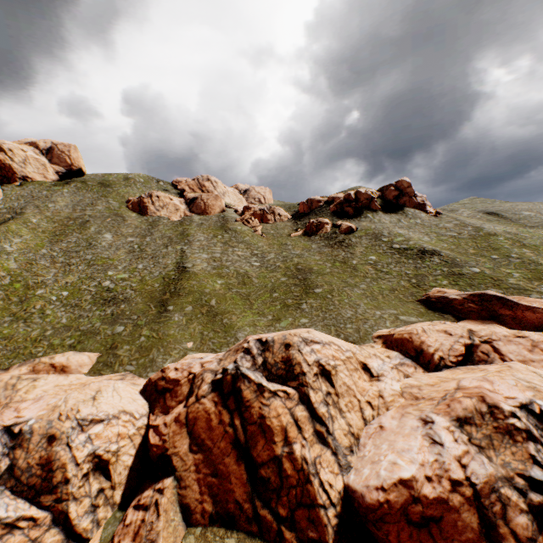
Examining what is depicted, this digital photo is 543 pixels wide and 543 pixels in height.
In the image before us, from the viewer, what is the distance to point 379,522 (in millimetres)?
13305

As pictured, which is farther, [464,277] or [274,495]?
[464,277]

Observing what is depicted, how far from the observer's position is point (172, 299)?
39.3 meters

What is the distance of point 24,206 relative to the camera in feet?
208

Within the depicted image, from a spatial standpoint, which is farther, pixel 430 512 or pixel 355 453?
pixel 355 453

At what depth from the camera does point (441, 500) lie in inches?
522

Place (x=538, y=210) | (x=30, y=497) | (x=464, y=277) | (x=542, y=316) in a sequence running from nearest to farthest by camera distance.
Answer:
(x=30, y=497) → (x=542, y=316) → (x=464, y=277) → (x=538, y=210)

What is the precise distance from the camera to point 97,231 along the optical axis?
58.2 m

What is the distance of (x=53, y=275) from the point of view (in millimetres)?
45031

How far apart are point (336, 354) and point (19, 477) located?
2152cm

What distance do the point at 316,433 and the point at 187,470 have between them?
339 inches

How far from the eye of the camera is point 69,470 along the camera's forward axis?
1627 cm

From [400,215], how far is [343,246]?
19363 millimetres

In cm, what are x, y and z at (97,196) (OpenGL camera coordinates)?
(-4748, 2045, -7394)

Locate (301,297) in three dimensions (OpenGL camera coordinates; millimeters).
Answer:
(4254, -3655, -38344)

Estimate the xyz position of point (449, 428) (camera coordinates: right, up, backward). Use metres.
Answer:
(10.46, -9.21, -15.98)

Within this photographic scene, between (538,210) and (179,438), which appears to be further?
(538,210)

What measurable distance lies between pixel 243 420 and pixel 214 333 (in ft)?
51.4

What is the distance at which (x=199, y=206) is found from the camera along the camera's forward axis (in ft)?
234

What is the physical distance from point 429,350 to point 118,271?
4708cm

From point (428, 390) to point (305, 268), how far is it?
28.2 meters

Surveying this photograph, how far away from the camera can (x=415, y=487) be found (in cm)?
1338

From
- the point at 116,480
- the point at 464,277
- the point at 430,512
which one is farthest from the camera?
the point at 464,277
